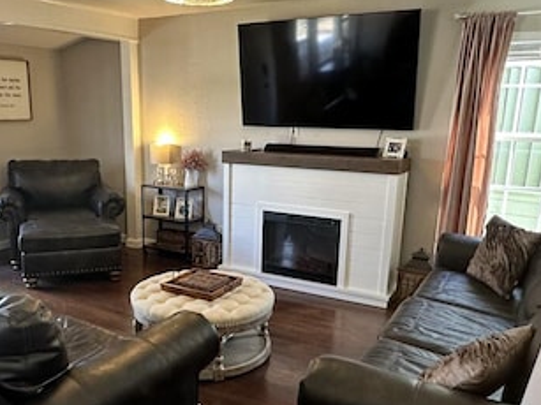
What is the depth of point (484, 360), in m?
1.59
